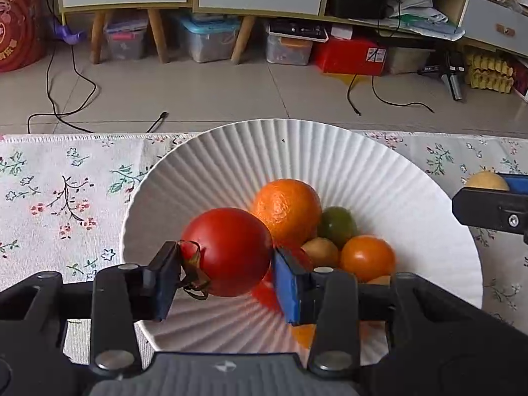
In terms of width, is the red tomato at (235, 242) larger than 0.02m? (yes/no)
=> yes
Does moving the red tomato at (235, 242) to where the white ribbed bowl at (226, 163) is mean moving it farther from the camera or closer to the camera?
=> farther
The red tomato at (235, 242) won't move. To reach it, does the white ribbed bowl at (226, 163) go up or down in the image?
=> down
